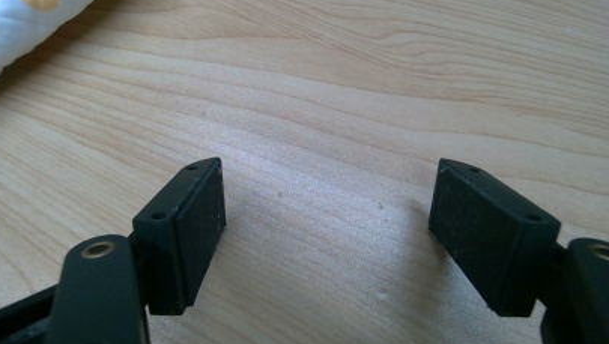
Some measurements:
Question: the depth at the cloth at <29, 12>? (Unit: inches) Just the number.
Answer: 4.7

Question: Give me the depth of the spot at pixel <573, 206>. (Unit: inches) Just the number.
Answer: 4.3

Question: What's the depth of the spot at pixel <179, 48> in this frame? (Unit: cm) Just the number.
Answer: 14.1

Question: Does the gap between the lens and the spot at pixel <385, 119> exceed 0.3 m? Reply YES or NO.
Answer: NO

